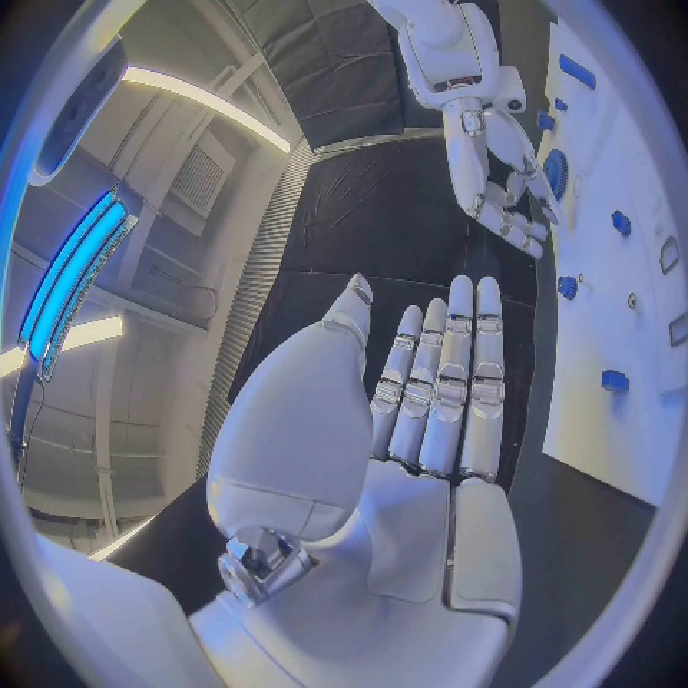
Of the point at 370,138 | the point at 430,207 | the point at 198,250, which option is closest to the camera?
the point at 430,207

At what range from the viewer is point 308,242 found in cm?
107.5

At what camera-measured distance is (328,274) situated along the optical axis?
95.7 centimetres

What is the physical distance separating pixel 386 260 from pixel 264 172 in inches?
67.70

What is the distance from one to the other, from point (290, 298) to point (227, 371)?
687mm

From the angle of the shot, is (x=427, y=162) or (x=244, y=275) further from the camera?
(x=244, y=275)

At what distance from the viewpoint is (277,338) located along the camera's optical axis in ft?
3.38

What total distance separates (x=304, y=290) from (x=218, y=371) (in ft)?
2.99

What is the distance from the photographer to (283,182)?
4.628ft

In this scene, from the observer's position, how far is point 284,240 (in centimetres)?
120.0

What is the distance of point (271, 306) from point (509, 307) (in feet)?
3.92

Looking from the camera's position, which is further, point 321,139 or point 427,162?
point 321,139

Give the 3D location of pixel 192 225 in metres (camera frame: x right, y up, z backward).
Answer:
(-1.600, 1.006, -1.496)

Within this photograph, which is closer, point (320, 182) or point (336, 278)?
point (336, 278)

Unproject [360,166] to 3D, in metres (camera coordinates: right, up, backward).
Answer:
(0.085, 0.896, -1.016)

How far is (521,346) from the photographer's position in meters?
0.52

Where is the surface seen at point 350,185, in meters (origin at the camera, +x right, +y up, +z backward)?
(0.022, 0.771, -1.014)

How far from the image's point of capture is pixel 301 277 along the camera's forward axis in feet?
3.42

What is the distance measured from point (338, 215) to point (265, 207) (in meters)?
0.88

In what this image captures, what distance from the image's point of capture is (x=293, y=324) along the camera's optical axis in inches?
39.37

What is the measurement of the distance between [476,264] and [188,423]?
2257 mm

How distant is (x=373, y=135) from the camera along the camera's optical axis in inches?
39.69

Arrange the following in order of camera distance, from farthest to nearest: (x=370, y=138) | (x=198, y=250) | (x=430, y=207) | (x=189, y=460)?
(x=198, y=250), (x=189, y=460), (x=370, y=138), (x=430, y=207)
